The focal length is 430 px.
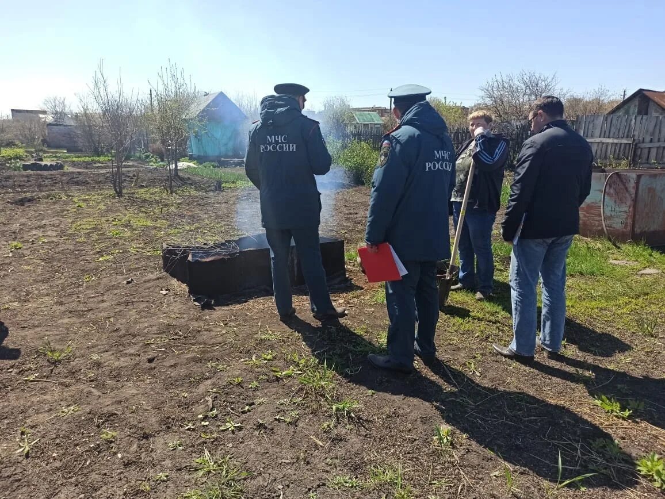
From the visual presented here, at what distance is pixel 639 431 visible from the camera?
8.16ft

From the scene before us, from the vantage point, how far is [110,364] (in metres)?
3.24

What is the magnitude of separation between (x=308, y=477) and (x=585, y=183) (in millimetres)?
2736

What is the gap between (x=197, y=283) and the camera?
14.5ft

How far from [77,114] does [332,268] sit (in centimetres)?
2751

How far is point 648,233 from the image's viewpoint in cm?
619

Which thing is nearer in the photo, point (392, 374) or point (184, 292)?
point (392, 374)

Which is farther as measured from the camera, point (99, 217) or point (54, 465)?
point (99, 217)

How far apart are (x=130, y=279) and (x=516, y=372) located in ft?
14.0

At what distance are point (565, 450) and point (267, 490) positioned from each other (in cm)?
160

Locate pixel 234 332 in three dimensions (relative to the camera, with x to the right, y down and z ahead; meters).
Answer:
(-0.85, 0.72, 3.73)

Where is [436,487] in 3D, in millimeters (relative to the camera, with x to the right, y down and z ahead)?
(506, 1162, 2102)

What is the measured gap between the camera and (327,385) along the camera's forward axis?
2.94 meters

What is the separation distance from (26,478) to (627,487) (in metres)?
2.97

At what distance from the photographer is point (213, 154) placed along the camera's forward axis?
27500 mm

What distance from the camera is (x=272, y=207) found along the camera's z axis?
3.64 m

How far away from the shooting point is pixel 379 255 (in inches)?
112

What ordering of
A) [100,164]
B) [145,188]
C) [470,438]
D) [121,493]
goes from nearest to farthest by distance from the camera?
1. [121,493]
2. [470,438]
3. [145,188]
4. [100,164]

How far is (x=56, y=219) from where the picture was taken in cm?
878

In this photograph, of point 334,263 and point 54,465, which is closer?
point 54,465

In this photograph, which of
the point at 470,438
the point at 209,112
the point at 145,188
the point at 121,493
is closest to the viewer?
the point at 121,493

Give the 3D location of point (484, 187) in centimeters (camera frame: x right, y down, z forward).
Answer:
(151, -61, 429)

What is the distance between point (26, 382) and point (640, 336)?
4.87 meters
